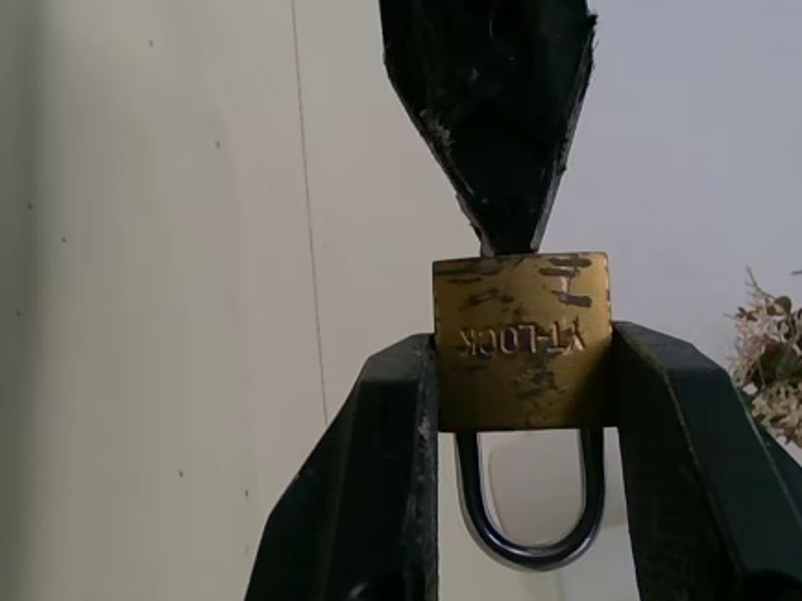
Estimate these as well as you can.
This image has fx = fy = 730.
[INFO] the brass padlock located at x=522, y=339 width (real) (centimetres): 2.3
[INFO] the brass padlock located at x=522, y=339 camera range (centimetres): 9.9
